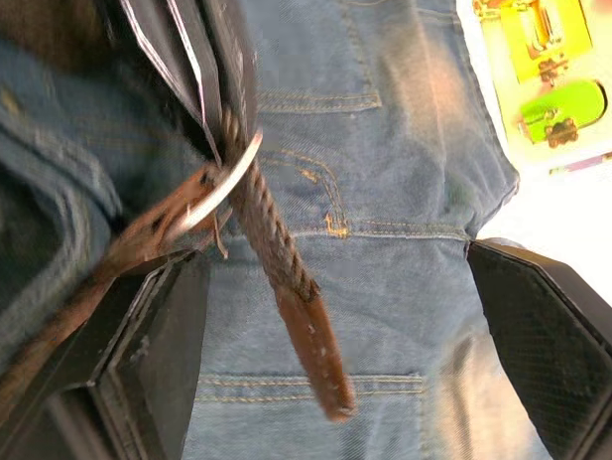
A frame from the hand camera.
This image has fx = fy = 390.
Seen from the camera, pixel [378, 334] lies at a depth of 9.5 inches.
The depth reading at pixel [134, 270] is 3.1 inches.
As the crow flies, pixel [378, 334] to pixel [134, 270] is 7.5 inches.
